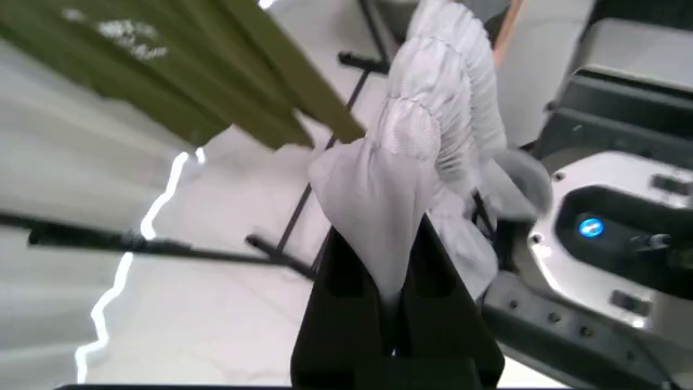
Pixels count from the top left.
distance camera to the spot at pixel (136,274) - 134.2 centimeters
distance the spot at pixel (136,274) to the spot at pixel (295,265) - 68.6 centimeters
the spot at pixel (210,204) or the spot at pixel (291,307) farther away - The spot at pixel (210,204)
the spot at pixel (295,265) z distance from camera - 111.0 centimeters
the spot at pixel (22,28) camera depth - 47.4 centimeters
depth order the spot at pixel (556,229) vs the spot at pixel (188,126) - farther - The spot at pixel (188,126)
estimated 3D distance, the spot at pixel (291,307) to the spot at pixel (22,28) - 90.5 centimeters
